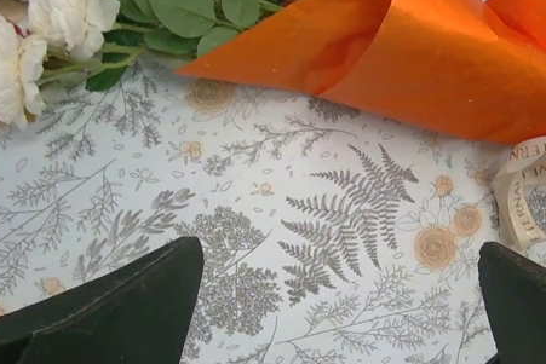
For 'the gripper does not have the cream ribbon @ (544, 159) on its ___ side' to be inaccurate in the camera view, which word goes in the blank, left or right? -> right
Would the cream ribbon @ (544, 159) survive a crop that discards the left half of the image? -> yes
